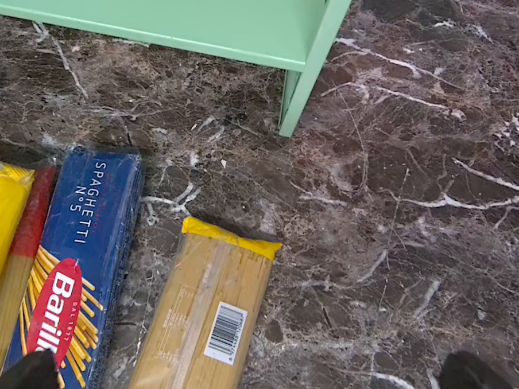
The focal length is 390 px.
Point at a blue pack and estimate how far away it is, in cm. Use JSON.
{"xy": [65, 322], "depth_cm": 28.7}
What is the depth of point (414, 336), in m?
0.346
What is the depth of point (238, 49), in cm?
29.7
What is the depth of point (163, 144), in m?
0.398
